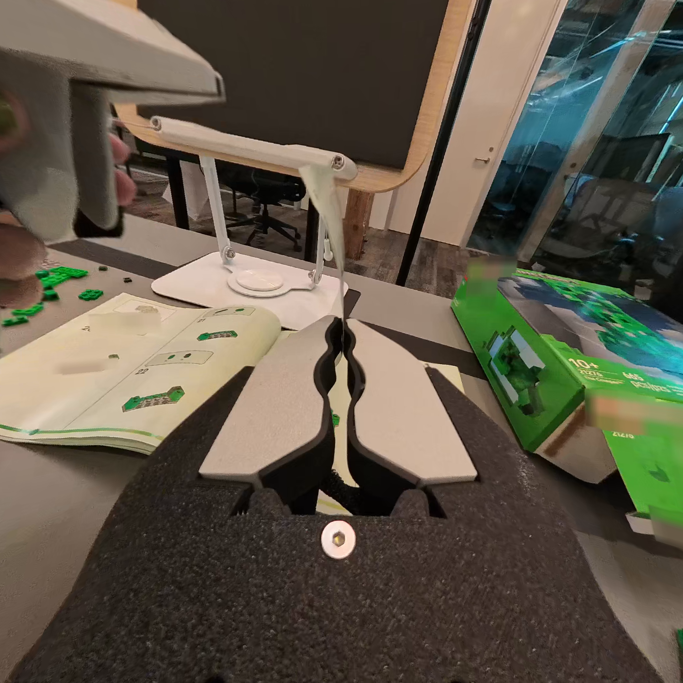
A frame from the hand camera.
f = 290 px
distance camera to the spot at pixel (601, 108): 2.62 m
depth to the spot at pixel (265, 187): 2.11 m
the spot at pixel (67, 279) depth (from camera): 0.33 m
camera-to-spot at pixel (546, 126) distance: 2.85 m
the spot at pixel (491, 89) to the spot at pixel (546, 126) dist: 0.69 m
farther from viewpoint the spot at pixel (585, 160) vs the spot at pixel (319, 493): the spot at pixel (585, 160)
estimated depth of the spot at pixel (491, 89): 2.71 m
